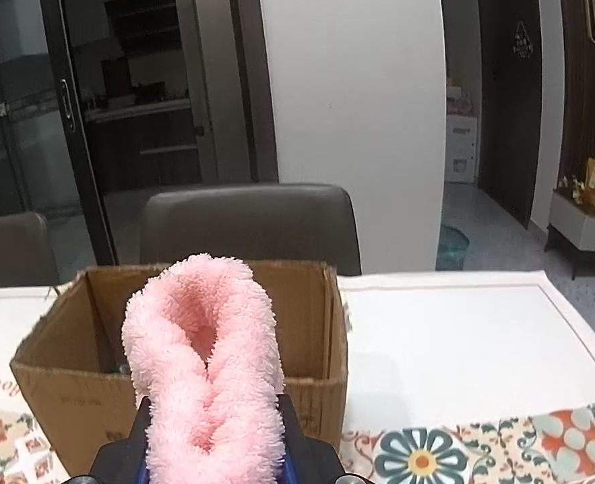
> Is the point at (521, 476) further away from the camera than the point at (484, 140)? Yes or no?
no
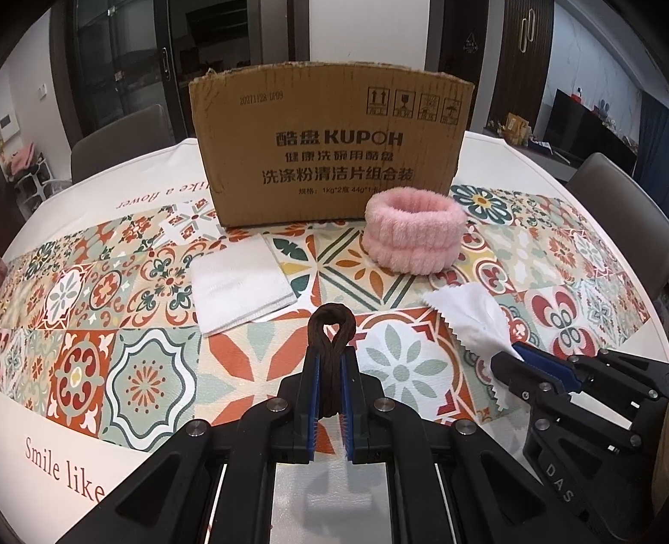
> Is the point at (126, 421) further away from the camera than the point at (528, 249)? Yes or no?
no
